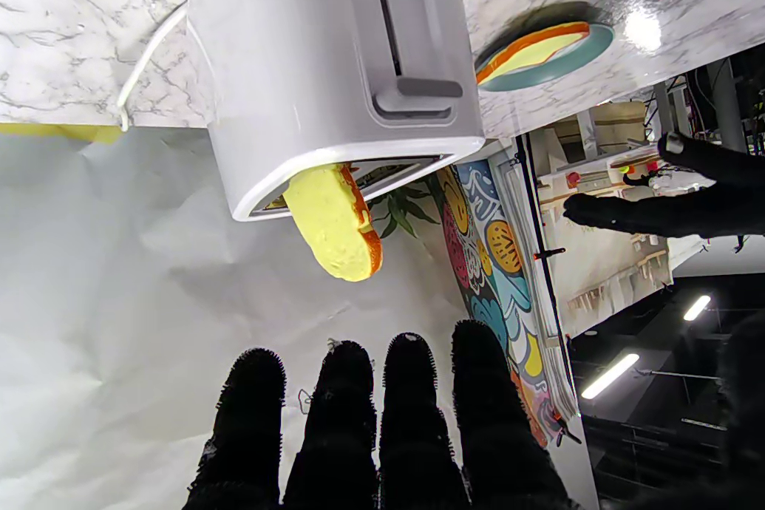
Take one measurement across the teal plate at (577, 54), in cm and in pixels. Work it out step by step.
True size ≈ 16.3 cm
Opposite edges: (502, 91), (613, 30)
Size in pixels = sqrt((613 - 502)^2 + (91 - 30)^2) = 127 px
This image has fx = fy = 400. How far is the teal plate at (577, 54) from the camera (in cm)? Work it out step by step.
Depth = focal length * true size / size in pixels = 400 * 16.3 / 127 = 51.3 cm
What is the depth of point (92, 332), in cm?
68.9
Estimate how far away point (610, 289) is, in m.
2.770
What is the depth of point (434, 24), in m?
0.222
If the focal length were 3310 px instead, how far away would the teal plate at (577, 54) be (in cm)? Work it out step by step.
Depth = focal length * true size / size in pixels = 3310 * 16.3 / 127 = 424.8 cm
